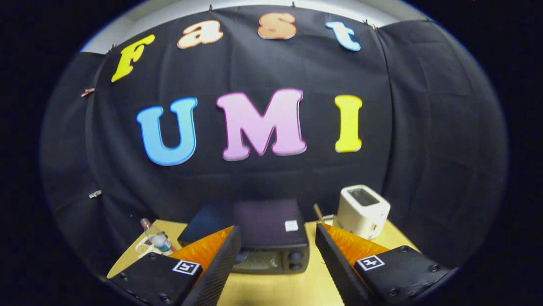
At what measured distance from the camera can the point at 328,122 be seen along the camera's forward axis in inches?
27.88

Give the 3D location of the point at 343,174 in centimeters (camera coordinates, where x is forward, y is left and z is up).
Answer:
(75.2, -36.1, -12.3)

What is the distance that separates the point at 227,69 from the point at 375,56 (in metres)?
0.905

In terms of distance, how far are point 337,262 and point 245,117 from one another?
2.156ft

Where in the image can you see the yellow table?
(273, 297)

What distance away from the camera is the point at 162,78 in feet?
1.905

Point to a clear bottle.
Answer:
[157,237]

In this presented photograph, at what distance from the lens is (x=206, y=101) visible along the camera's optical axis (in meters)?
0.637

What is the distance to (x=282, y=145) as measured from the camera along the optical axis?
0.697 metres

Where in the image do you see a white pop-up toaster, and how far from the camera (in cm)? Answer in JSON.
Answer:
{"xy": [362, 211], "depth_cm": 41.2}

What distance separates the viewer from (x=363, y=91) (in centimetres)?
71.1

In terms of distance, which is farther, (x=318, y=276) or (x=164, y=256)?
(x=318, y=276)

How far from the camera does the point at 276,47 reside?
63.3 centimetres

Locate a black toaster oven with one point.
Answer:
(267, 238)

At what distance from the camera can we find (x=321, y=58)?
26.19 inches

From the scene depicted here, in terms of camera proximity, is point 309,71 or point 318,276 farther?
point 309,71

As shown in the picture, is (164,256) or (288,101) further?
(288,101)

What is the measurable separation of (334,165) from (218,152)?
53.9cm

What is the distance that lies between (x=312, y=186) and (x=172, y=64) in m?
0.993

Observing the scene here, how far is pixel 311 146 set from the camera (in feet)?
2.337

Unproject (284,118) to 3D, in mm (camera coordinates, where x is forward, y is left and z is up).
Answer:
(682, -53, 171)
